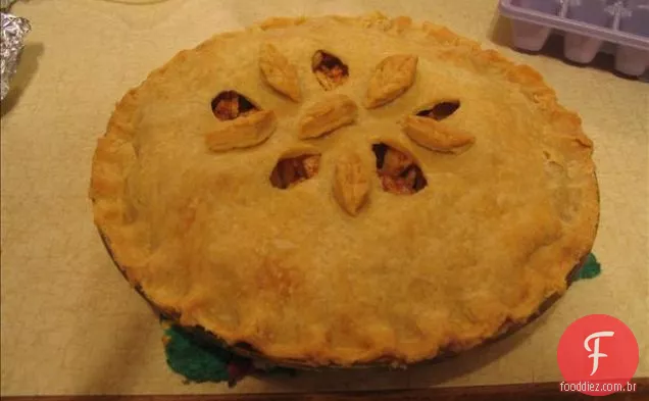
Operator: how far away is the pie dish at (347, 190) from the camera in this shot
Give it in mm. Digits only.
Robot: 513
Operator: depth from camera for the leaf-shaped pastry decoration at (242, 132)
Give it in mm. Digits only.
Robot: 534
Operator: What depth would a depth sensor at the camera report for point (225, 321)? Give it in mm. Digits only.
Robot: 504
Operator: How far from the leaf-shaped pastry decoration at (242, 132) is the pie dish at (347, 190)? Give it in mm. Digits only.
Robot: 64
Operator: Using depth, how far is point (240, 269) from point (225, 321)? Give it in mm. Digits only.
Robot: 26
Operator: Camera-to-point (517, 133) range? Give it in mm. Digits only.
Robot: 555
